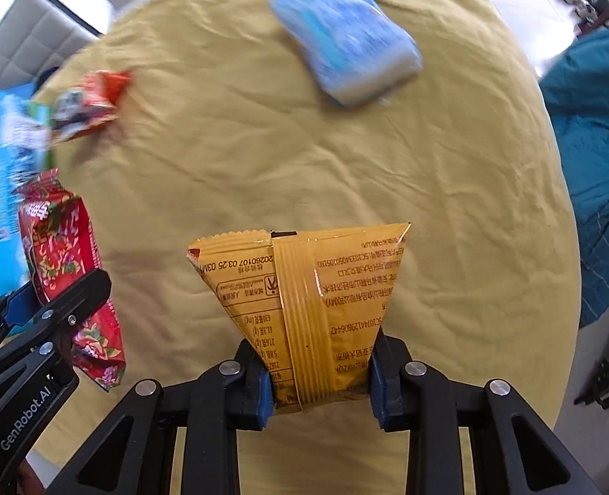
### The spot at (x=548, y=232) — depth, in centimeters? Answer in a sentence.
The z-distance from the camera to the spot at (x=548, y=232) is 14.9 centimeters.

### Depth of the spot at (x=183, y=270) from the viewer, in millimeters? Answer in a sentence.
Along the camera's viewing axis, the spot at (x=183, y=270) is 201 millimeters out.

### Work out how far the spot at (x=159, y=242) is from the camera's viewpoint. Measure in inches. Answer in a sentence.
The spot at (x=159, y=242) is at a depth of 8.0 inches.

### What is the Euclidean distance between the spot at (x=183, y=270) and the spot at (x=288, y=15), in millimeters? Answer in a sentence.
The spot at (x=183, y=270) and the spot at (x=288, y=15) sit about 196 millimeters from each other.

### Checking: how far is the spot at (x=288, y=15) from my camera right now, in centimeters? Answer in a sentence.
The z-distance from the camera to the spot at (x=288, y=15) is 13.9 centimeters.

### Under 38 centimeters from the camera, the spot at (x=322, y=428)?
Yes.

